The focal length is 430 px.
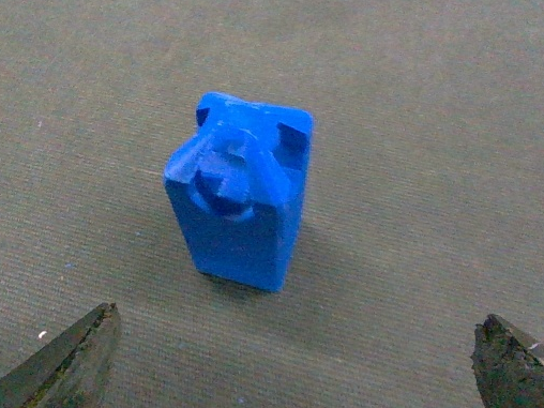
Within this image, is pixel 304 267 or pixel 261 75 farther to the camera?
pixel 261 75

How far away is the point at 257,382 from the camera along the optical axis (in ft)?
0.645

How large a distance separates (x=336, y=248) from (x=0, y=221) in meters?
0.192

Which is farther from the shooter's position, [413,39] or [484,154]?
[413,39]

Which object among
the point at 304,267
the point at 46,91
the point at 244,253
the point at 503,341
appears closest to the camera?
the point at 503,341

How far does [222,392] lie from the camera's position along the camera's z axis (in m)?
0.195

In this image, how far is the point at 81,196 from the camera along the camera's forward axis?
25.1 cm

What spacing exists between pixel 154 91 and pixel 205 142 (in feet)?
0.551

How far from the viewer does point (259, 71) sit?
313 mm

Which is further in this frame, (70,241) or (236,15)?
(236,15)

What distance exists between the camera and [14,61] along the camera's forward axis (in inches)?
12.50

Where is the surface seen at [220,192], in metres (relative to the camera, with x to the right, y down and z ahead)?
(-0.019, -0.004, 0.155)

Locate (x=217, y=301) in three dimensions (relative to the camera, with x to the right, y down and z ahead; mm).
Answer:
(-28, 50, 217)

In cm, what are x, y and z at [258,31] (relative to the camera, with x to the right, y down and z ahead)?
(-1.1, -13.5, 33.9)

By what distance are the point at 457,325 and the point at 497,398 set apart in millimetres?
125

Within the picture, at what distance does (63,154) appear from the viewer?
0.879ft

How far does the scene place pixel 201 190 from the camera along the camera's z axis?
159mm

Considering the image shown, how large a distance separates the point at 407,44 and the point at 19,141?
284 mm

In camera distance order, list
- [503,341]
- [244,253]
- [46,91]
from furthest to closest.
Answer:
[46,91] > [244,253] > [503,341]

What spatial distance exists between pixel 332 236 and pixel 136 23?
0.242 m

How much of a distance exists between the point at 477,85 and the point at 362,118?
90 millimetres

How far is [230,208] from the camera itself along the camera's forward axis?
0.163 metres

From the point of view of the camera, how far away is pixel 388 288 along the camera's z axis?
0.221m
